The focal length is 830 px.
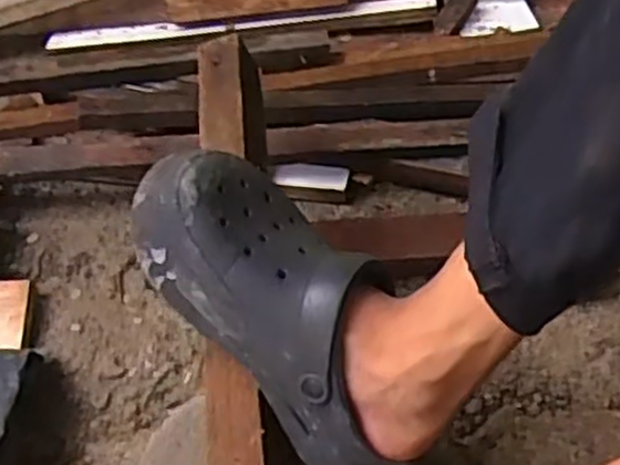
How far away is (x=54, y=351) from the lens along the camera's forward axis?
0.843m

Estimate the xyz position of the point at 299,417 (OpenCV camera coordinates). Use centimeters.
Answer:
(-0.7, 12.6, 57.6)

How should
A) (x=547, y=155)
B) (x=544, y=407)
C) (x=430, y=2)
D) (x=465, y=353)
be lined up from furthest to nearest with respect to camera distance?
(x=430, y=2) → (x=544, y=407) → (x=465, y=353) → (x=547, y=155)

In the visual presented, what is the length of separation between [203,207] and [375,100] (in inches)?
16.47

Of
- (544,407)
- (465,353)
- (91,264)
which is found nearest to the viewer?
(465,353)

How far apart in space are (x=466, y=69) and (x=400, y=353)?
19.23 inches

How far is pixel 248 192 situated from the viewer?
56.7cm

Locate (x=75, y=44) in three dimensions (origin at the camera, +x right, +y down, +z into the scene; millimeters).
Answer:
(-301, -243, 1075)

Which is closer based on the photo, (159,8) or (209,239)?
(209,239)

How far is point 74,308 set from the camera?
0.866m

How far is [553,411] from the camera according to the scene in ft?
2.587

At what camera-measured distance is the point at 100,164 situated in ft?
2.887

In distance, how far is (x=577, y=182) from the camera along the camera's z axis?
0.447 meters

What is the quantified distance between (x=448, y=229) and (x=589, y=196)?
0.383m

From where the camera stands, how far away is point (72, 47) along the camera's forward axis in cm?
106.9

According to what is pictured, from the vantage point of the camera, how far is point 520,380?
2.621ft

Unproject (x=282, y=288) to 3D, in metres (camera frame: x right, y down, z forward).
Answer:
(-0.017, 0.036, 0.546)

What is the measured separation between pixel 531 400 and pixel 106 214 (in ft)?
1.624

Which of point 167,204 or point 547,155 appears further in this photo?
point 167,204

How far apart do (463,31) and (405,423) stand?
60.7 centimetres

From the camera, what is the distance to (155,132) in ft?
2.912

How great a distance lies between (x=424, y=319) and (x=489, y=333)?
0.042 meters

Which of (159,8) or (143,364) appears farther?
(159,8)
